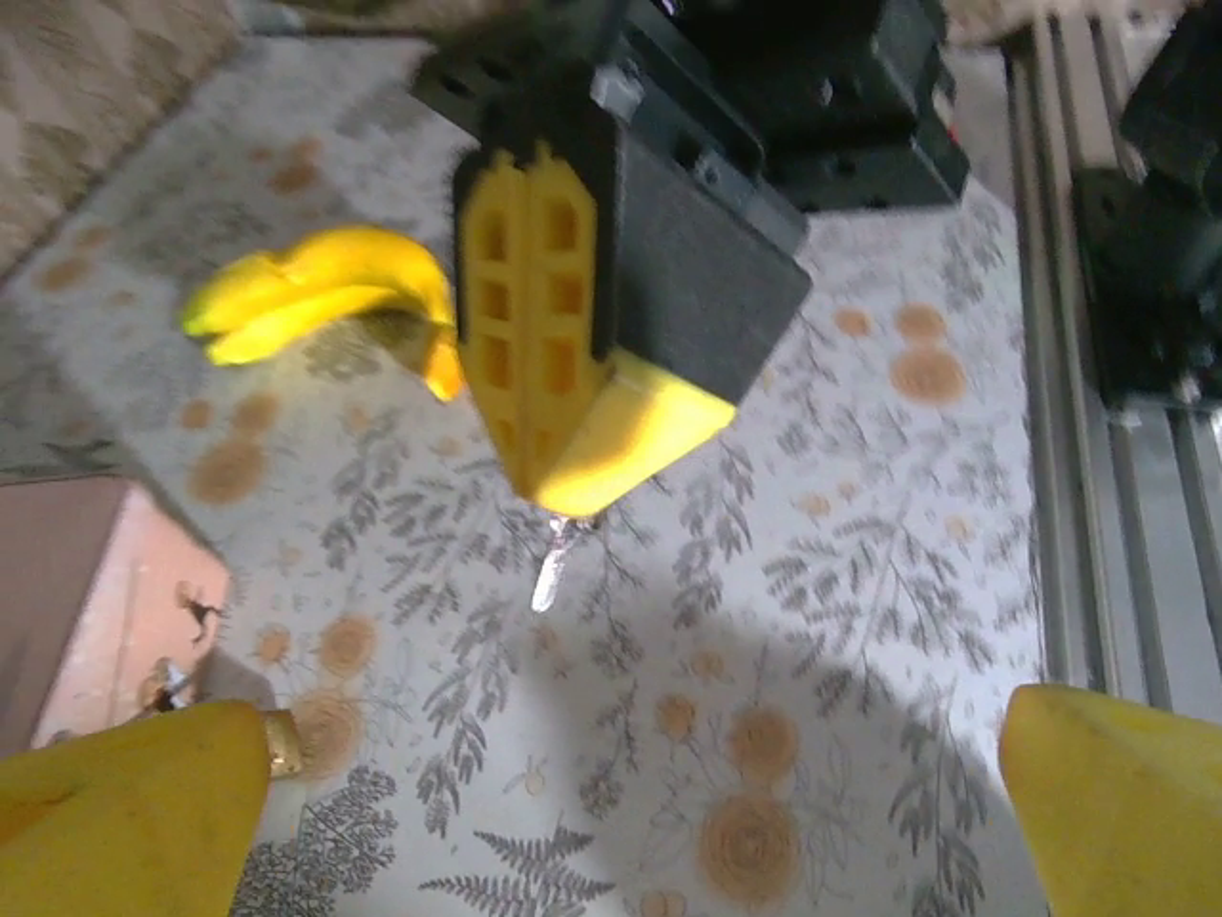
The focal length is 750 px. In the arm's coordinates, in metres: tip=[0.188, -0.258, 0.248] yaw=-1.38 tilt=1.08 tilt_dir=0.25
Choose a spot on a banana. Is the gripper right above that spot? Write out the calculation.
Banana: pixel (264, 300)
Spot straight below the gripper: (703, 906)
Error right in the picture ≈ -0.235 m
Error up in the picture ≈ 0.308 m
Picture right, in the arm's axes = (cos(yaw), sin(yaw)) = (cos(-1.38), sin(-1.38)) = (0.190, -0.982)
Picture up, in the arm's axes = (-sin(yaw), cos(yaw)) = (0.982, 0.190)
Move = error right × picture right + error up × picture up = -0.235 × (0.190, -0.982) + 0.308 × (0.982, 0.190) = (0.258, 0.289) m
Target = tip + move = (0.188, -0.258) + (0.258, 0.289) = (0.446, 0.031) m
Distance to move = √(0.258² + 0.289²) = 0.387 m
Lined up (within 0.02 m)? 0.387 ≥ 0.02, so no
